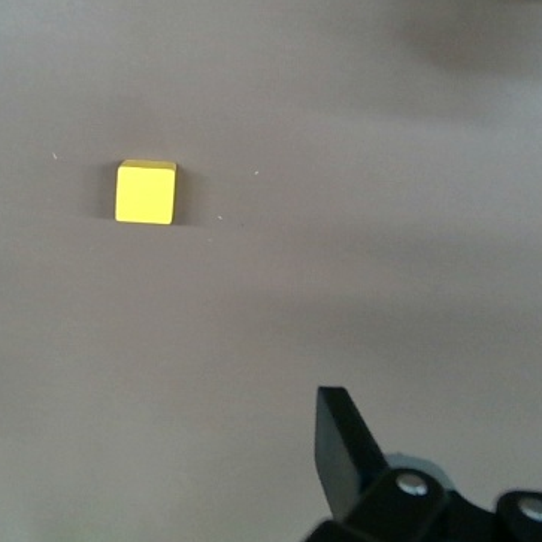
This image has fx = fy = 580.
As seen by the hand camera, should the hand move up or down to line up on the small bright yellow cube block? up
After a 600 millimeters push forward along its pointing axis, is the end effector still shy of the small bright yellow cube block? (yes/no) no
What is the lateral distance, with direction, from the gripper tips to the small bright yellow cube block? 25 millimeters left
